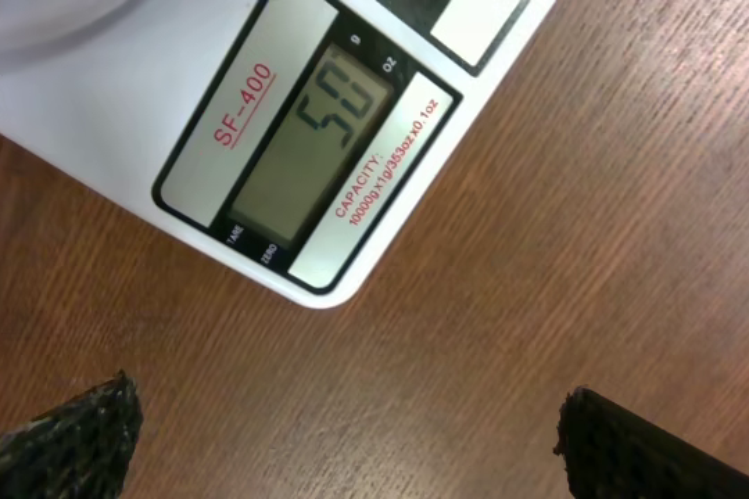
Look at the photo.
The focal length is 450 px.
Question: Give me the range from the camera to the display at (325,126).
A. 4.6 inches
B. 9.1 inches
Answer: A

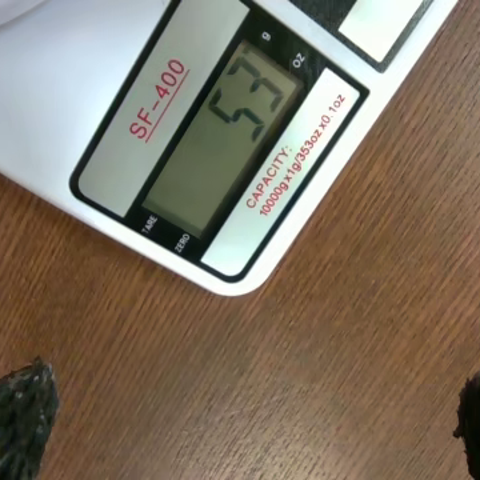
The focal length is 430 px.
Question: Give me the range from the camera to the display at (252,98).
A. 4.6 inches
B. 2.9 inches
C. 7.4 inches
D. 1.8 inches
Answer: A

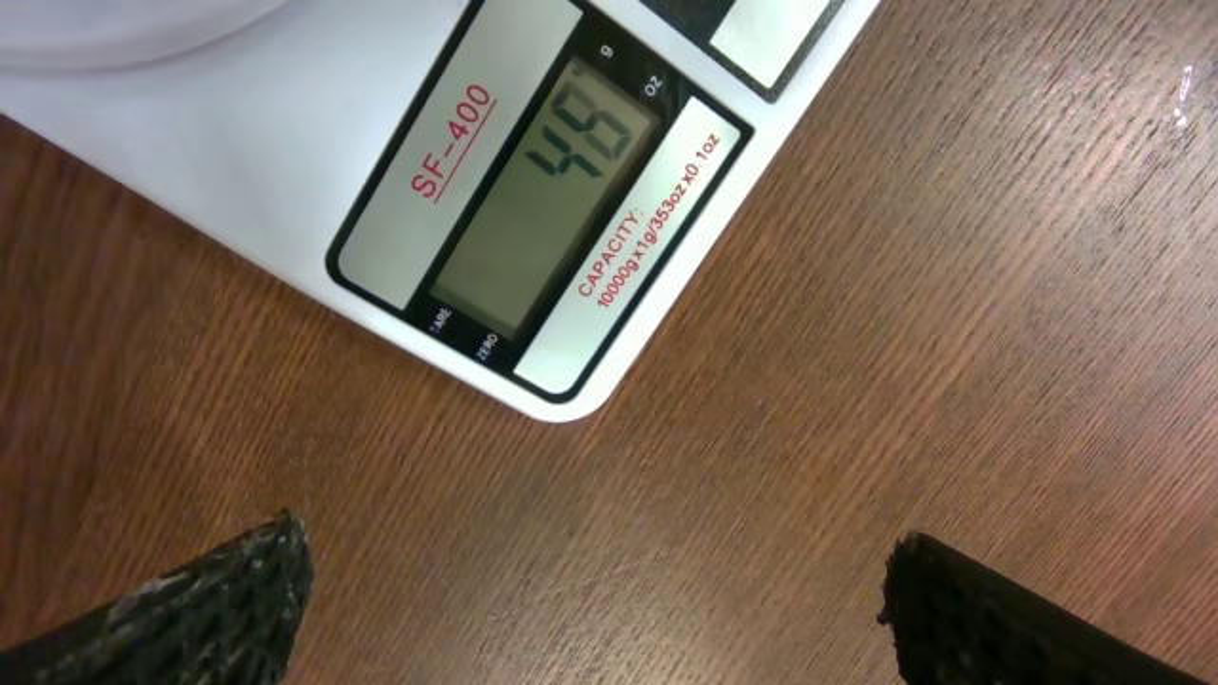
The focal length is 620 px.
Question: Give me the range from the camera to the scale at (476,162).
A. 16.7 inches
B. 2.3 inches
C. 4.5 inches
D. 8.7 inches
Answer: C

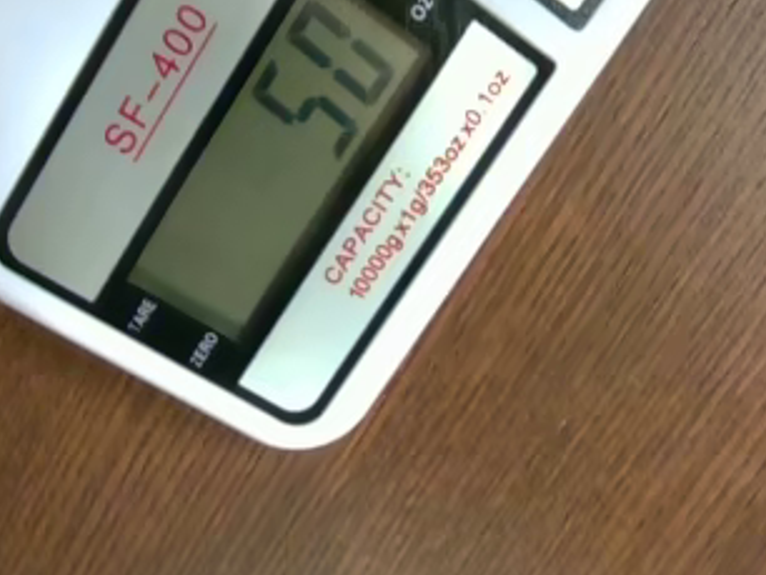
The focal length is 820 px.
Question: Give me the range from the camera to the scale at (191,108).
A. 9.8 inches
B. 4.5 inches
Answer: B

